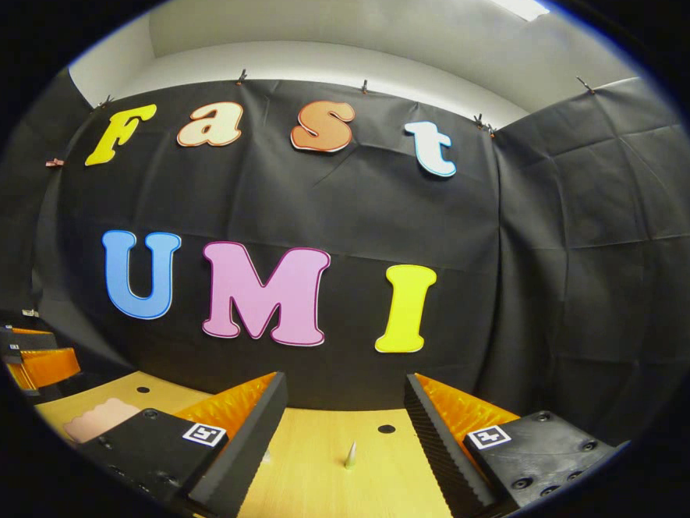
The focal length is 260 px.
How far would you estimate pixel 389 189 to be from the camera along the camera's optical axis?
2.472ft

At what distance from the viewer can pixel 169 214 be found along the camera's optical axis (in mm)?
621

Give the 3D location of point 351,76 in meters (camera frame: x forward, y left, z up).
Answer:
(0.914, -0.029, 1.026)

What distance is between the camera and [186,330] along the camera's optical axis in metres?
0.612

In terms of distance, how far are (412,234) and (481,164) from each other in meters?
0.527

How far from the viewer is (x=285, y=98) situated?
0.745m

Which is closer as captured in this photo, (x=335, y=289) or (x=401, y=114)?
(x=335, y=289)

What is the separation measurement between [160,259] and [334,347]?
0.611 meters

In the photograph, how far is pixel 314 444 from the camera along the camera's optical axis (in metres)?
0.508

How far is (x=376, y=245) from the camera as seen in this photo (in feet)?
2.364

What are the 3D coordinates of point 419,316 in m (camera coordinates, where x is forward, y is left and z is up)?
(0.723, -0.231, -0.200)

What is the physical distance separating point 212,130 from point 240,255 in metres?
0.536

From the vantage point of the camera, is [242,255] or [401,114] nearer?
[242,255]

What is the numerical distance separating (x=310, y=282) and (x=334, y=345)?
221 millimetres

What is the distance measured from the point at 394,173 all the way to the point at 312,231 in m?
0.354

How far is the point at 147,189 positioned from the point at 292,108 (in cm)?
60.9

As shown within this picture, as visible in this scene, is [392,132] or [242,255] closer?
[242,255]

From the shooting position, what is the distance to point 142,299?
58.2cm

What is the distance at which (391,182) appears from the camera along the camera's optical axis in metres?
0.760

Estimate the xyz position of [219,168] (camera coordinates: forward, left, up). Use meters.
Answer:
(0.664, 0.395, 0.324)

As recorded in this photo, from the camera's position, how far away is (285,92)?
0.748 meters
